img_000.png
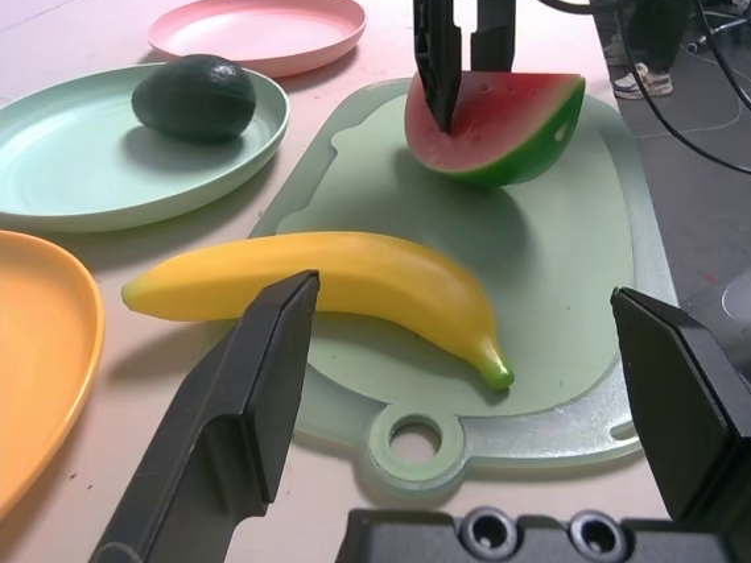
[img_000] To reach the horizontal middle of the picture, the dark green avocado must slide right.
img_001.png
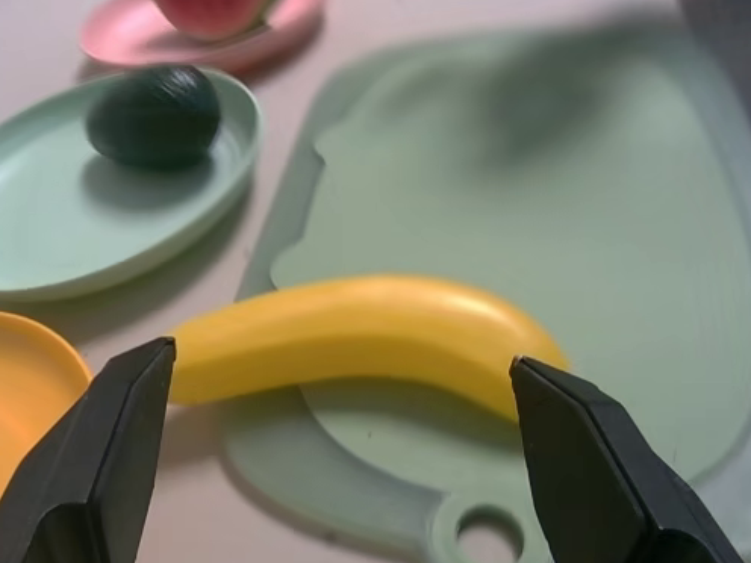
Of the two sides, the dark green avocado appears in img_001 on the left.
